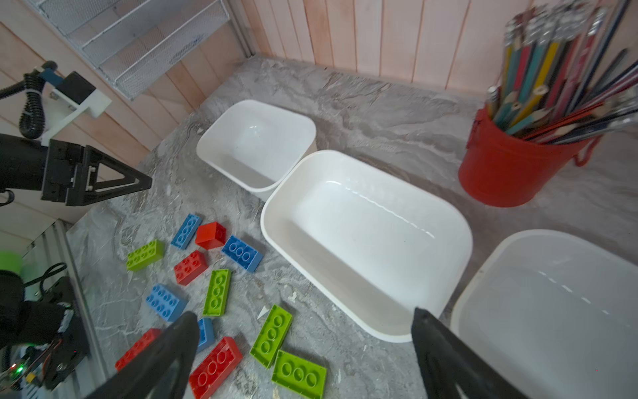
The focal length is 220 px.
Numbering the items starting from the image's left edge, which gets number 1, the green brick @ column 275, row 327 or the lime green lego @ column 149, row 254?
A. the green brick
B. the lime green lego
B
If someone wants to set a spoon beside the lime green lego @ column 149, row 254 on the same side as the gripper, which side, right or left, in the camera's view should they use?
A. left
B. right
B
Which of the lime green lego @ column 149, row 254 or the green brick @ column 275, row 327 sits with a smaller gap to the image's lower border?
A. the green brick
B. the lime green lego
A
